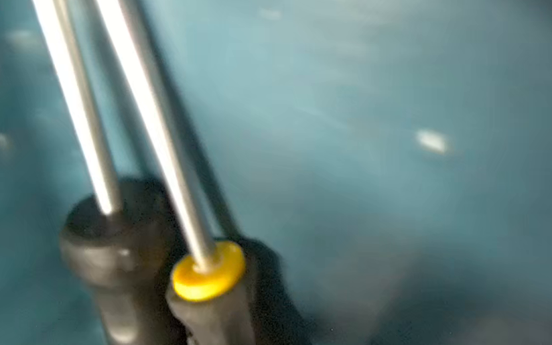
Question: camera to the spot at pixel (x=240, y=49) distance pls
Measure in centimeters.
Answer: 7.2 cm

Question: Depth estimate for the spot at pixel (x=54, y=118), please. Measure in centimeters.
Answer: 9.5 cm

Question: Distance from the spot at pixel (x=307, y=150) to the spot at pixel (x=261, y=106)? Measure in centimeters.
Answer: 1.1 cm

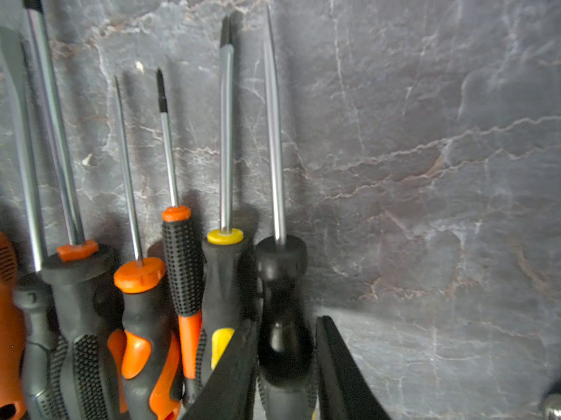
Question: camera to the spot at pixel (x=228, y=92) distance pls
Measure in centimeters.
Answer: 8.8 cm

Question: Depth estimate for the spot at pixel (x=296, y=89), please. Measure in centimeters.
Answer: 8.6 cm

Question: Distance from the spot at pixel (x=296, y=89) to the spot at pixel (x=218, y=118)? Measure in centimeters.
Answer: 3.2 cm

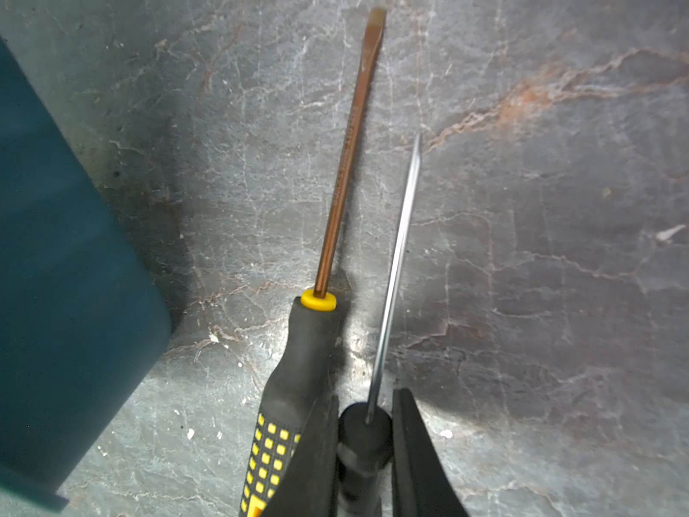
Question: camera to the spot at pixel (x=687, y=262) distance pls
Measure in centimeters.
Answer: 7.8 cm

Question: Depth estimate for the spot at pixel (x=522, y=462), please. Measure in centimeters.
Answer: 10.2 cm

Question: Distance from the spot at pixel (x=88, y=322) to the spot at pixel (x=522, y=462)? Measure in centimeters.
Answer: 15.4 cm

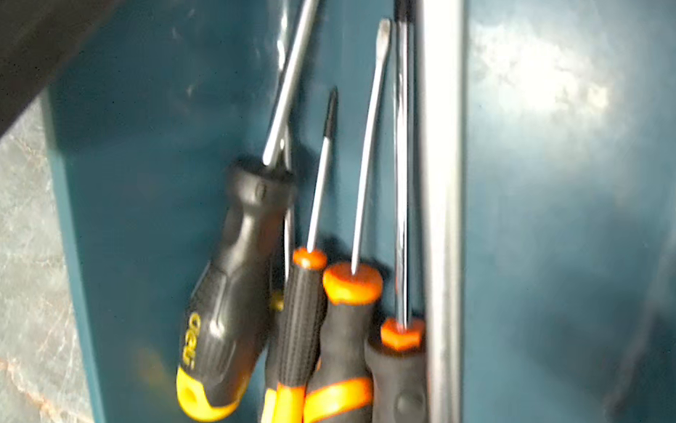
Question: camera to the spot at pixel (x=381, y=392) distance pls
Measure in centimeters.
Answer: 15.8 cm

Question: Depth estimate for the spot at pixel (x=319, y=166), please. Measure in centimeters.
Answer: 17.1 cm

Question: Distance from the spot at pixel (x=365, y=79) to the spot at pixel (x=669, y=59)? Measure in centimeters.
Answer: 8.7 cm

